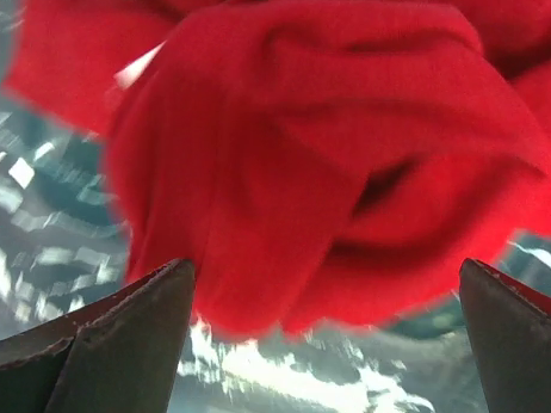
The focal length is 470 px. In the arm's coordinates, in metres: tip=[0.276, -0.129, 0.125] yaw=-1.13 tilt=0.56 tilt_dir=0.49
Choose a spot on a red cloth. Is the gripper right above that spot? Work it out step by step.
Red cloth: pixel (371, 98)
Where the gripper would land: (325, 263)
Gap right in the image ≈ 0.014 m
Gap up in the image ≈ 0.054 m
Image right, in the arm's axes = (cos(yaw), sin(yaw)) = (cos(-1.13), sin(-1.13)) = (0.427, -0.904)
Image up, in the arm's axes = (-sin(yaw), cos(yaw)) = (0.904, 0.427)
Move = gap right * image right + gap up * image up = 0.014 * (0.427, -0.904) + 0.054 * (0.904, 0.427) = (0.055, 0.010) m
New position = tip + move = (0.276, -0.129) + (0.055, 0.010) = (0.331, -0.119) m
Distance to move = sqrt(0.055^2 + 0.010^2) = 0.056 m
Lined up (within 0.02 m)? 0.056 >= 0.02, so no
